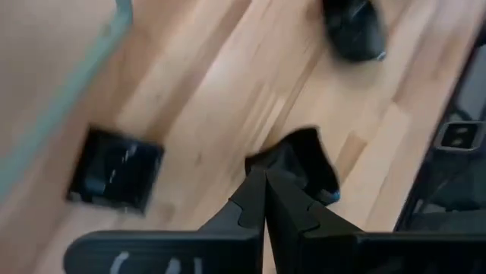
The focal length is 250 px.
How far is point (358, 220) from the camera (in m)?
0.309
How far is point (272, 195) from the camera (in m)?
0.085
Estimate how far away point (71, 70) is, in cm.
19.9
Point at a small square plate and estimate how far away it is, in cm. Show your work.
Position in the image: (114, 169)
Edge pixels: (106, 206), (125, 136)
Apparent size = √((125 − 106)² + (206 − 136)²) = 73 px
Actual size ≈ 5.8 cm
Depth = focal length × actual size ÷ apparent size = 250 × 5.8 ÷ 73 = 19.9 cm
